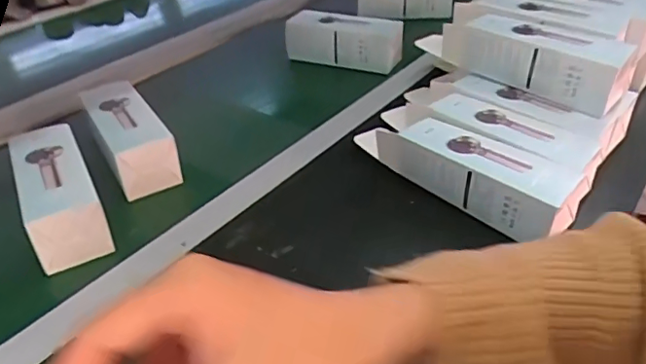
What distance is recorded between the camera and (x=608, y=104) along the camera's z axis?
1.840 ft

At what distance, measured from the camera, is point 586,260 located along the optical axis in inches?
11.51

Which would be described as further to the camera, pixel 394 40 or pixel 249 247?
pixel 394 40

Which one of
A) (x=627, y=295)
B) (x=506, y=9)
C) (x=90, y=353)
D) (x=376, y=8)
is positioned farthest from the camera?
(x=376, y=8)

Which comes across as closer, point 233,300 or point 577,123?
point 233,300

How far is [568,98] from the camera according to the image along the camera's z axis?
0.565 metres

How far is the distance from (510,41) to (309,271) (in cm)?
32.2

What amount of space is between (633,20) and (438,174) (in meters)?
0.349

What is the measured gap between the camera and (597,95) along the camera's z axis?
547mm

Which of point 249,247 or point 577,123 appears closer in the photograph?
point 249,247

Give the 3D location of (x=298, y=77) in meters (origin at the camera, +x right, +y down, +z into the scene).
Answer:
(-0.038, -0.159, 0.833)

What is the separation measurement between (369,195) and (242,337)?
360 millimetres

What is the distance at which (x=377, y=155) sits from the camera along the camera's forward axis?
0.574 m

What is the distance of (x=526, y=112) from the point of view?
1.845ft

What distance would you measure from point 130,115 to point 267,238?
0.218m

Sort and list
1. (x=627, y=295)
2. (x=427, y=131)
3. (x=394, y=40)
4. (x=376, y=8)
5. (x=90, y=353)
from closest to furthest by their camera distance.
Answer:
(x=90, y=353)
(x=627, y=295)
(x=427, y=131)
(x=394, y=40)
(x=376, y=8)

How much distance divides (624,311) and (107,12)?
118.9cm

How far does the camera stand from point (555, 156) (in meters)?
0.504

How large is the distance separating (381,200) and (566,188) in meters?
0.168

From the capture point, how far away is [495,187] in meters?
0.475

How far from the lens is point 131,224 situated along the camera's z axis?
1.760 ft

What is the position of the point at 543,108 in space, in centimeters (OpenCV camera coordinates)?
(22.6, -7.5, 56.4)

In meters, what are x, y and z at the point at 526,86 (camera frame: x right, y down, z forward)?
(0.221, -0.104, 0.594)
